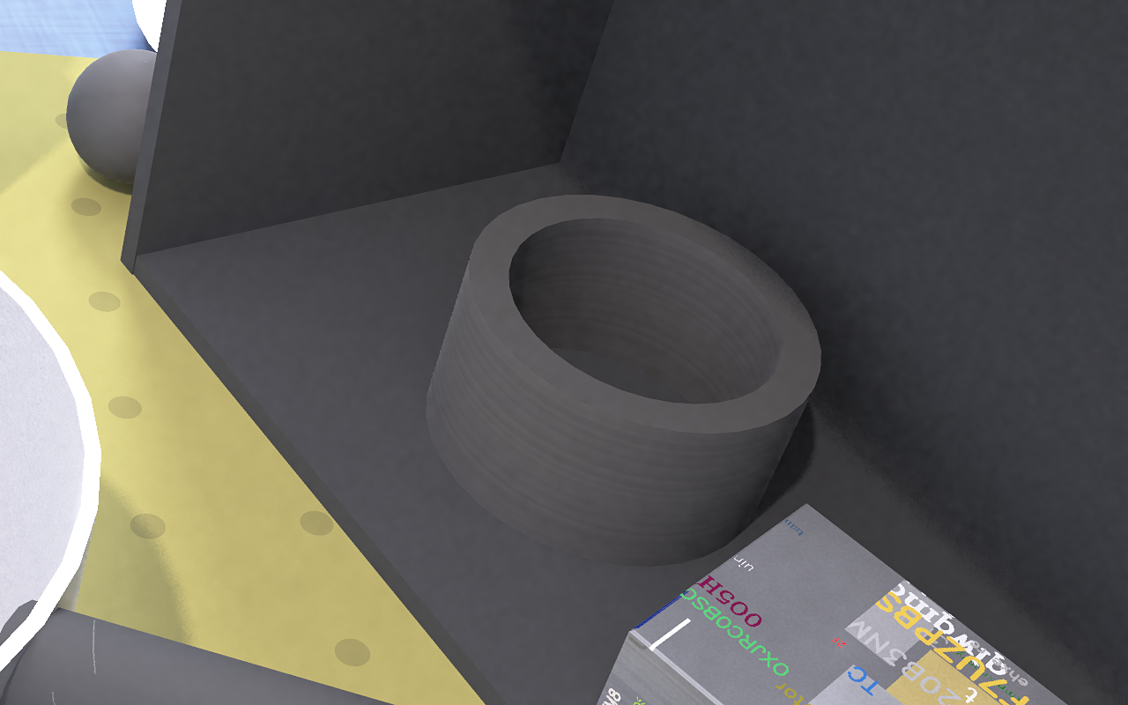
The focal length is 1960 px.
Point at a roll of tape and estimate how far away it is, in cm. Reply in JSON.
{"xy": [594, 434], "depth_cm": 48.4}
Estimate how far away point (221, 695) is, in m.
0.321
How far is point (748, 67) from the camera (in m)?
0.576
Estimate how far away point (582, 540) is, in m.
0.505
